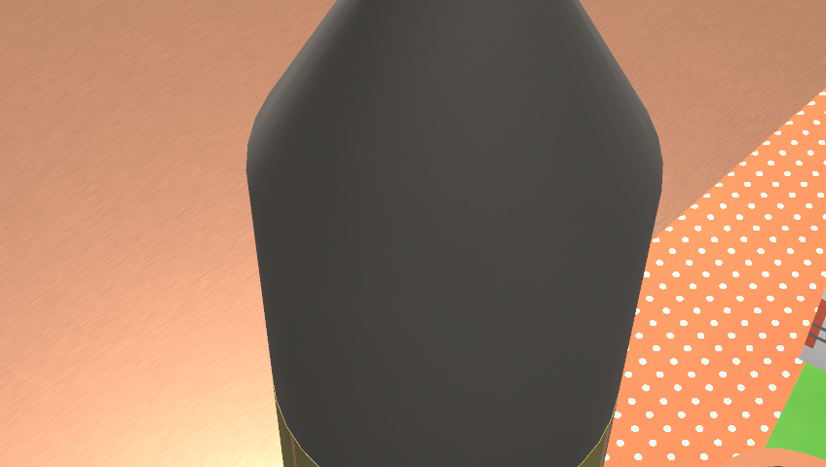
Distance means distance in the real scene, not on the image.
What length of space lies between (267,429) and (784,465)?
0.81 metres

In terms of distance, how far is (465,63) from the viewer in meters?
0.26

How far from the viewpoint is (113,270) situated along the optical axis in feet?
4.50

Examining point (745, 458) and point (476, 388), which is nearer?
point (476, 388)

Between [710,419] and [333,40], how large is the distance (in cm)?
30.9

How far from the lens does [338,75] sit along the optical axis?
0.891ft

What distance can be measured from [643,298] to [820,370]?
73 mm

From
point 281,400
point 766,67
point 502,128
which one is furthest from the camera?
point 766,67

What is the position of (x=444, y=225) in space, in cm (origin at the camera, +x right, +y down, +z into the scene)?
(0.6, -0.2, 27.0)

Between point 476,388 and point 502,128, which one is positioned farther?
point 476,388

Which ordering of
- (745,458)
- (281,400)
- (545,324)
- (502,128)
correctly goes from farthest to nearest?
(745,458) → (281,400) → (545,324) → (502,128)

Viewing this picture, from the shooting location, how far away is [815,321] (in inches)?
20.94

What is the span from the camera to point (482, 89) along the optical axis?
260mm

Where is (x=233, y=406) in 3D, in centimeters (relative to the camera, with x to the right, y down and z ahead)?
(-15.9, 15.3, 127.6)

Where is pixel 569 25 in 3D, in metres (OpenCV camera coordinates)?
(0.029, -0.039, 0.268)

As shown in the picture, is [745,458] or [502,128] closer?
[502,128]

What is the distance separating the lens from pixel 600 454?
1.187 ft

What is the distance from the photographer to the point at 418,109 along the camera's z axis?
0.26 m

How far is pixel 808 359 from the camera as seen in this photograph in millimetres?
549

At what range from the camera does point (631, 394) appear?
54.3 cm

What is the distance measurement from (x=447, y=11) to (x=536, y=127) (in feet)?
0.09

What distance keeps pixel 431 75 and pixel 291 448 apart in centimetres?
13.3

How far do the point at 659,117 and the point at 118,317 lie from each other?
0.59 m
